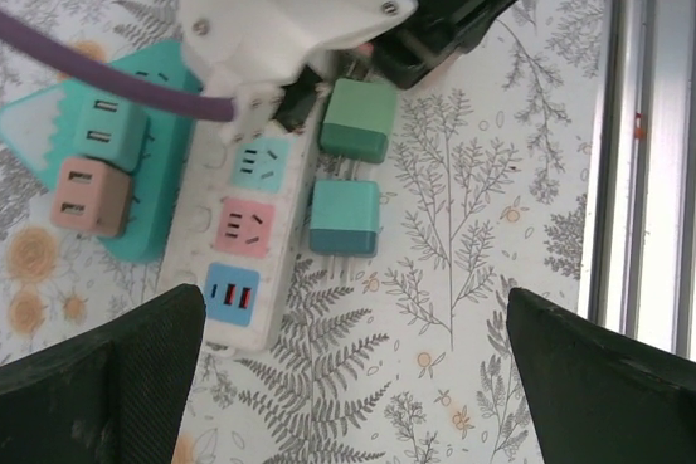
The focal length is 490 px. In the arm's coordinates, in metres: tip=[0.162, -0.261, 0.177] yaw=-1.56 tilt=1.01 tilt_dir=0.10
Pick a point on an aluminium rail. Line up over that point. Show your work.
Aluminium rail: pixel (656, 146)
Going straight down, the gripper lands at: (395, 300)
Offset right in the image ≈ 0.165 m
Offset up in the image ≈ 0.096 m
Image right, in the arm's axes = (cos(yaw), sin(yaw)) = (cos(-1.56), sin(-1.56)) = (0.011, -1.000)
Image up, in the arm's axes = (-sin(yaw), cos(yaw)) = (1.000, 0.011)
Move = offset right · image right + offset up · image up = 0.165 · (0.011, -1.000) + 0.096 · (1.000, 0.011) = (0.098, -0.164) m
Goal = tip + move = (0.162, -0.261) + (0.098, -0.164) = (0.260, -0.425) m
Length of the move = √(0.098² + (-0.164)²) = 0.191 m
Lined up before the move (within 0.02 m)? 0.191 ≥ 0.02, so no
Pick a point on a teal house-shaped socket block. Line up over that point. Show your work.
Teal house-shaped socket block: pixel (140, 165)
Going straight down, the gripper lands at: (395, 300)
Offset right in the image ≈ -0.162 m
Offset up in the image ≈ 0.086 m
Image right, in the arm's axes = (cos(yaw), sin(yaw)) = (cos(-1.56), sin(-1.56)) = (0.011, -1.000)
Image up, in the arm's axes = (-sin(yaw), cos(yaw)) = (1.000, 0.011)
Move = offset right · image right + offset up · image up = -0.162 · (0.011, -1.000) + 0.086 · (1.000, 0.011) = (0.084, 0.163) m
Goal = tip + move = (0.162, -0.261) + (0.084, 0.163) = (0.246, -0.098) m
Length of the move = √(0.084² + 0.163²) = 0.183 m
Lined up before the move (within 0.02 m)? 0.183 ≥ 0.02, so no
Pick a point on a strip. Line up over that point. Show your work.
Strip: pixel (243, 234)
Going straight down, the gripper lands at: (395, 300)
Offset right in the image ≈ -0.092 m
Offset up in the image ≈ 0.040 m
Image right, in the arm's axes = (cos(yaw), sin(yaw)) = (cos(-1.56), sin(-1.56)) = (0.011, -1.000)
Image up, in the arm's axes = (-sin(yaw), cos(yaw)) = (1.000, 0.011)
Move = offset right · image right + offset up · image up = -0.092 · (0.011, -1.000) + 0.040 · (1.000, 0.011) = (0.039, 0.092) m
Goal = tip + move = (0.162, -0.261) + (0.039, 0.092) = (0.201, -0.169) m
Length of the move = √(0.039² + 0.092²) = 0.100 m
Lined up before the move (within 0.02 m)? 0.100 ≥ 0.02, so no
